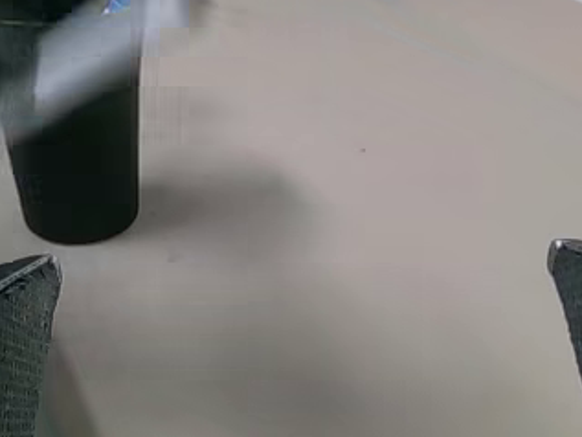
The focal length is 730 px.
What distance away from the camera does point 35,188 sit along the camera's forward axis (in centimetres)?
34.4

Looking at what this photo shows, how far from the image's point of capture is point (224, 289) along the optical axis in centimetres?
33.4

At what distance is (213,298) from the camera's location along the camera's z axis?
32.8 cm

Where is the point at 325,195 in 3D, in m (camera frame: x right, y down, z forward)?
(0.019, -0.013, 0.412)

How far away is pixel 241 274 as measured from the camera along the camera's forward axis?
0.345 meters

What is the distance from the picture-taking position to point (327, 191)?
416 mm

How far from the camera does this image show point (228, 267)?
349 mm

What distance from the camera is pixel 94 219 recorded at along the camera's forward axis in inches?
13.92

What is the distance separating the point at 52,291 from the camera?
9.8cm

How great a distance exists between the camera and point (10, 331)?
81 mm
